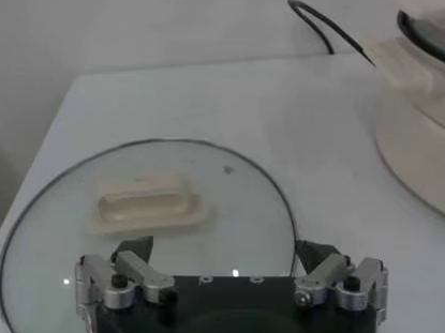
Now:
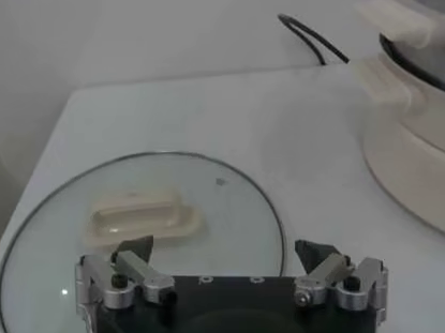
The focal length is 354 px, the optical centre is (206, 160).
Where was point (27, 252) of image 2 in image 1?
[28, 240]
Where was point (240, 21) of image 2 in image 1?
[248, 7]
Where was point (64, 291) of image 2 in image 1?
[66, 281]
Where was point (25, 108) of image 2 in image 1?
[25, 95]
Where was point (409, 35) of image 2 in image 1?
[435, 13]
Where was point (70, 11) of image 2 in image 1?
out of view
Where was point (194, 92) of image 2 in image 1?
[200, 79]
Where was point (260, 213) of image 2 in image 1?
[270, 202]
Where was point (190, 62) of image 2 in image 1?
[195, 49]
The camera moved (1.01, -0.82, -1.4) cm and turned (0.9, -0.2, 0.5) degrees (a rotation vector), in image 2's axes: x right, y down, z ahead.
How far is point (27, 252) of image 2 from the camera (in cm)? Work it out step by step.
In image 1: (28, 240)
Lens distortion: small
With the camera's turn undone = (28, 240) rotated by (-0.9, 0.2, -0.5) degrees = (30, 247)
Parallax in y = 247 − 252 = -5 px, too small to triangulate
Depth by eye ≈ 35.8 cm
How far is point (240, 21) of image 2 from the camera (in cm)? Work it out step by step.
In image 1: (248, 7)
Lens distortion: small
With the camera's turn undone = (248, 7) rotated by (-0.9, 0.2, -0.5) degrees = (248, 13)
Parallax in x = 248 − 240 = 8 px, too small to triangulate
Depth by eye ≈ 58.3 cm
